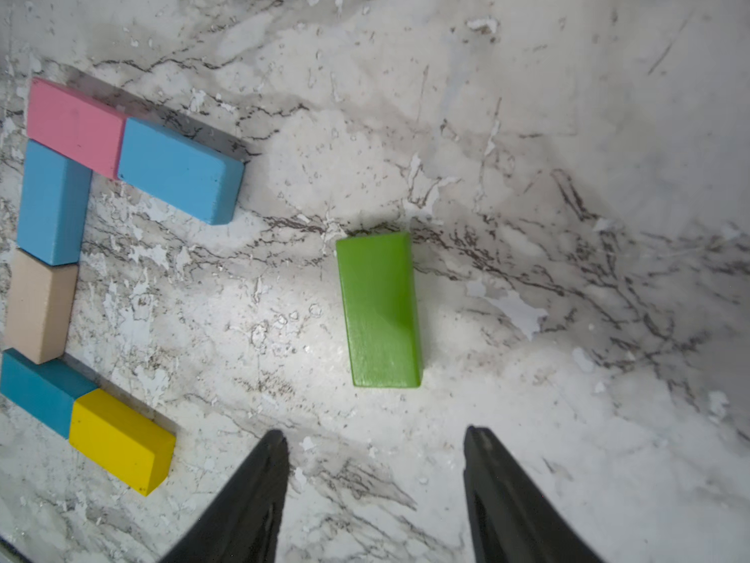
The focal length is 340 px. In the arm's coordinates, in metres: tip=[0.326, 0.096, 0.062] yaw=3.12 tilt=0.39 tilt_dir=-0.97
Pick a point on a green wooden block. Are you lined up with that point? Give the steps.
Green wooden block: at (381, 308)
Spot straight below the gripper: (397, 373)
Error right in the image ≈ -0.008 m
Error up in the image ≈ 0.025 m
Image right, in the arm's axes = (cos(yaw), sin(yaw)) = (cos(3.12), sin(3.12)) = (-1.000, 0.022)
Image up, in the arm's axes = (-sin(yaw), cos(yaw)) = (-0.022, -1.000)
Move = error right × image right + error up × image up = -0.008 × (-1.000, 0.022) + 0.025 × (-0.022, -1.000) = (0.007, -0.025) m
Goal = tip + move = (0.326, 0.096) + (0.007, -0.025) = (0.333, 0.071) m
Length of the move = √(0.007² + (-0.025)²) = 0.026 m
Lined up (within 0.02 m)? 0.026 ≥ 0.02, so no
